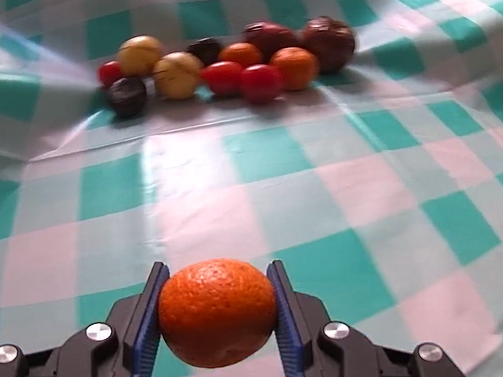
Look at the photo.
**Compute the depth of the orange fruit at (216, 306) in camera coordinates.
Options: 3 inches | 2 inches**
3 inches

**Is the width of the red tomato at (222, 76) above 3.4 inches?
Options: Yes | No**
No

**Estimate the distance between the camera and the red tomato at (222, 76).
Options: 23 inches | 11 inches**
11 inches

